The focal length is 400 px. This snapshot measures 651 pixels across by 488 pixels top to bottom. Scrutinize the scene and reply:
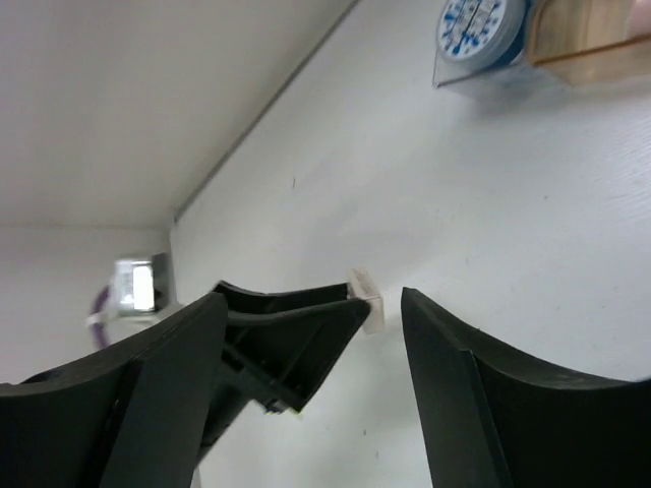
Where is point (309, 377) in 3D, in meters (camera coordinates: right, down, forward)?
(-0.012, 0.089, 0.274)

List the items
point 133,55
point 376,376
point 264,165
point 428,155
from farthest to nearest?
1. point 264,165
2. point 133,55
3. point 376,376
4. point 428,155

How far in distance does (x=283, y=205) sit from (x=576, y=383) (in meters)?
0.560

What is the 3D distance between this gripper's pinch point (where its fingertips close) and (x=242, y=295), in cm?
19.7

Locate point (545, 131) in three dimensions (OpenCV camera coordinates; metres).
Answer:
(0.176, -0.093, 0.322)

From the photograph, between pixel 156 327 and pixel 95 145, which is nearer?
pixel 156 327

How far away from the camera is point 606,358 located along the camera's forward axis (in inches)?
11.29

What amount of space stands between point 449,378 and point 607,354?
0.268 m

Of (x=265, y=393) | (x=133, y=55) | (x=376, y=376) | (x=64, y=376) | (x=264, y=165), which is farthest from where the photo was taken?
(x=264, y=165)

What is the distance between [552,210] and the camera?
0.317m

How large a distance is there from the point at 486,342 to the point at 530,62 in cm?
25.2

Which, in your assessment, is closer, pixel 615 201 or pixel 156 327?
pixel 156 327

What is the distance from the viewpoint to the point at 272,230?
0.626 metres

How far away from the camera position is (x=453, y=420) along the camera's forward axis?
87mm

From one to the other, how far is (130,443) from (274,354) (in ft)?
0.640

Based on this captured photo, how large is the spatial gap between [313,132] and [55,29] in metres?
0.319

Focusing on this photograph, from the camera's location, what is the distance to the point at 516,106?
0.340 metres

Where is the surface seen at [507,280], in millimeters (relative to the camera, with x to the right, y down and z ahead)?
(154, 29, 344)

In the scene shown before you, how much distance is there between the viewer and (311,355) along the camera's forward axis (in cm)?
27.4

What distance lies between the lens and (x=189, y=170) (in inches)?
30.86

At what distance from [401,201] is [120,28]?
15.19 inches

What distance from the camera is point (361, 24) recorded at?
48.6 cm

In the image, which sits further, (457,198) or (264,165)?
(264,165)

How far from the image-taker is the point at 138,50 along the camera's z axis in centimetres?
50.0

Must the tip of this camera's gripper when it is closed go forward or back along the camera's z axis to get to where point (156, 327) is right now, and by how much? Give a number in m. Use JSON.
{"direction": "back", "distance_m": 0.042}

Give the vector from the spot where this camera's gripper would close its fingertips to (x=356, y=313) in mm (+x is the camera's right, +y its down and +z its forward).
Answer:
(25, 27, 131)

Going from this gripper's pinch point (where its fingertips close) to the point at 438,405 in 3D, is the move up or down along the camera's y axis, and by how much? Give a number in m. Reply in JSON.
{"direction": "down", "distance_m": 0.020}
